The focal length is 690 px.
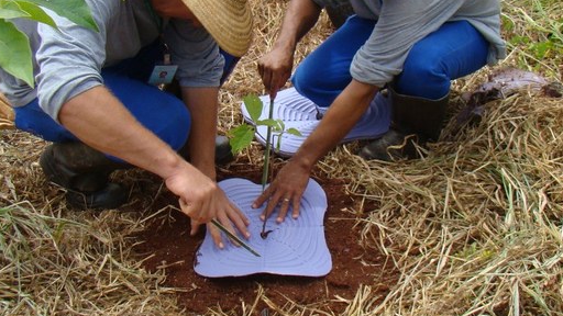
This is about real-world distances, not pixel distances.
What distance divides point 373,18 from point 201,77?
667mm

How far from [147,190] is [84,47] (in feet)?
2.53

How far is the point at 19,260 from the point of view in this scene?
1.74m

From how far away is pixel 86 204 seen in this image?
6.58 feet

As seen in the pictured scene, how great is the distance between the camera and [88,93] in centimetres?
139

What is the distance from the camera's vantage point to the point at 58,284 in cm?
174

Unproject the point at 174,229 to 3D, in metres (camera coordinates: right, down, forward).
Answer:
(-0.31, 0.21, 2.00)

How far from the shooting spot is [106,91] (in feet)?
4.66

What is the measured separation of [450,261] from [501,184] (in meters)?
0.37

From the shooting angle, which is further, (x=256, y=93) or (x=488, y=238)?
(x=256, y=93)

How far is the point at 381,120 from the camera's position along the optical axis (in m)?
2.42

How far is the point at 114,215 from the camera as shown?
200cm

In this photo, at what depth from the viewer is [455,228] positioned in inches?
79.2

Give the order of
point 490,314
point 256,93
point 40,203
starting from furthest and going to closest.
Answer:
point 256,93
point 40,203
point 490,314

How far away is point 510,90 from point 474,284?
0.89 metres

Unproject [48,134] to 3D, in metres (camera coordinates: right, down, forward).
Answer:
(-0.63, -0.06, 1.87)

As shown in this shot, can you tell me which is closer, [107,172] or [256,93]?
[107,172]

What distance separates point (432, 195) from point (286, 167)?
0.46m

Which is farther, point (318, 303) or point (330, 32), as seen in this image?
point (330, 32)

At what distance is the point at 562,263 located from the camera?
71.6 inches

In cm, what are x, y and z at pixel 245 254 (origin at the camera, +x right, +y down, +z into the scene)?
(-10, 26, 187)

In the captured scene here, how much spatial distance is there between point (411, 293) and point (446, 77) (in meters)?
0.67

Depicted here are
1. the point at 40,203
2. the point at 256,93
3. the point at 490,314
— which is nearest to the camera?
the point at 490,314
